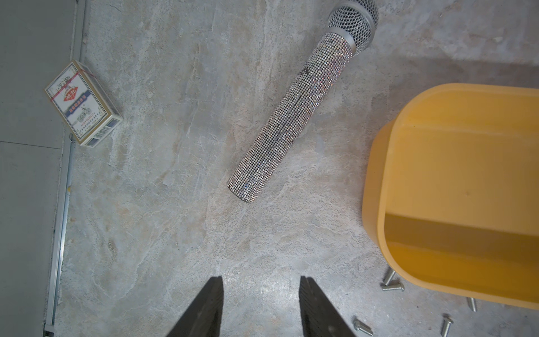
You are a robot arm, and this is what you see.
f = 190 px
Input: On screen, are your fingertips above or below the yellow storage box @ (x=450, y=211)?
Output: below
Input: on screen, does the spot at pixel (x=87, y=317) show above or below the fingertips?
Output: below
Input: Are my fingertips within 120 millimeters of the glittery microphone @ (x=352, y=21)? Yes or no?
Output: no
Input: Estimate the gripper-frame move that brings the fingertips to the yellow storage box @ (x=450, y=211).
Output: 212 millimeters to the right, 41 millimeters down, 111 millimeters forward
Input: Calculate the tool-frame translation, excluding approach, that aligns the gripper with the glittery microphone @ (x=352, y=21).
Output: 85 millimeters to the right, 130 millimeters up
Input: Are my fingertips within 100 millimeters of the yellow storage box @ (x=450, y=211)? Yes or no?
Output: no
